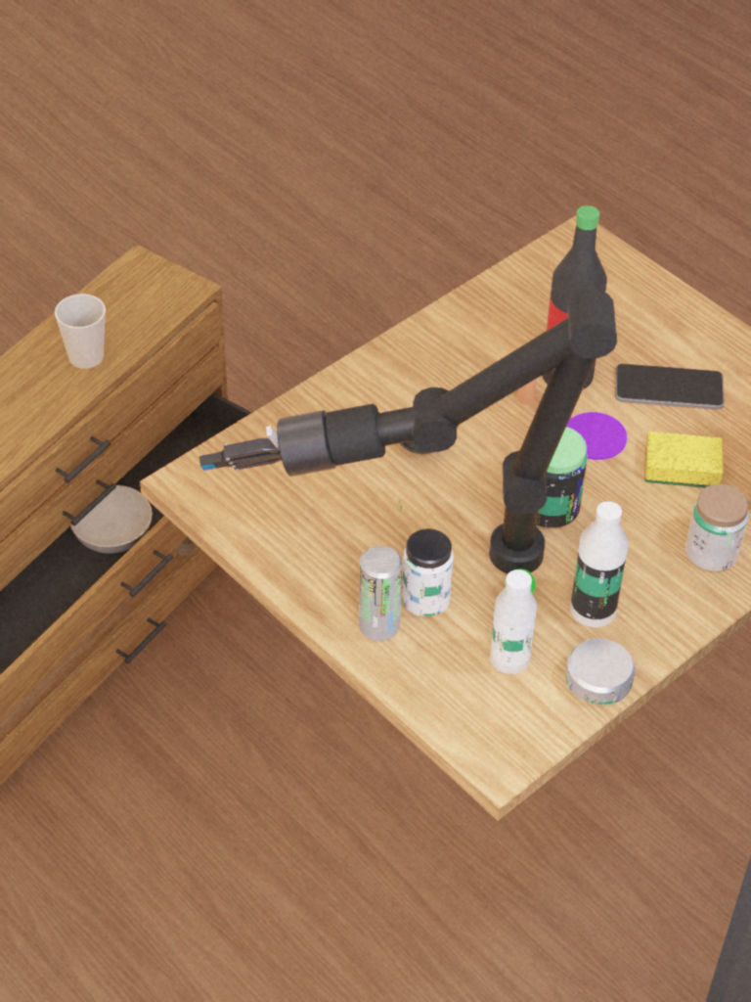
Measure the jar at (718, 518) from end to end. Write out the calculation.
True span ≈ 11.4 cm
Endpoints: (707, 568), (727, 485)
Span in pixels = sqrt((727 - 707)^2 + (568 - 485)^2) = 85 px
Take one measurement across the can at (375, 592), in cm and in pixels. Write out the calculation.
True span ≈ 5.1 cm
Endpoints: (359, 592), (400, 594)
Span in pixels = sqrt((400 - 359)^2 + (594 - 592)^2) = 41 px
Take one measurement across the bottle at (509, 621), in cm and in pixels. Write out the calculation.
True span ≈ 4.9 cm
Endpoints: (494, 620), (534, 624)
Span in pixels = sqrt((534 - 494)^2 + (624 - 620)^2) = 40 px
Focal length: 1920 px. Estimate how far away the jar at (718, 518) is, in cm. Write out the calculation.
Depth = focal length * true span / span in pixels = 1920 * 11.4 / 85 = 257.5 cm
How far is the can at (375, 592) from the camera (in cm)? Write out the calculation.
Depth = focal length * true span / span in pixels = 1920 * 5.1 / 41 = 238.8 cm
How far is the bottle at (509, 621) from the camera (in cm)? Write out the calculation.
Depth = focal length * true span / span in pixels = 1920 * 4.9 / 40 = 235.2 cm
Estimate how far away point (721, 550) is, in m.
2.51
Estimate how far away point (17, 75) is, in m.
4.78
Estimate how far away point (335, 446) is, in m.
2.38
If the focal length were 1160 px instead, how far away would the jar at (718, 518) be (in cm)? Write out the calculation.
Depth = focal length * true span / span in pixels = 1160 * 11.4 / 85 = 155.6 cm
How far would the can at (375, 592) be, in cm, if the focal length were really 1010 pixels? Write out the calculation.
Depth = focal length * true span / span in pixels = 1010 * 5.1 / 41 = 125.6 cm
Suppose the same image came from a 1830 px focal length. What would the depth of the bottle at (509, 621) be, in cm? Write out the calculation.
Depth = focal length * true span / span in pixels = 1830 * 4.9 / 40 = 224.2 cm
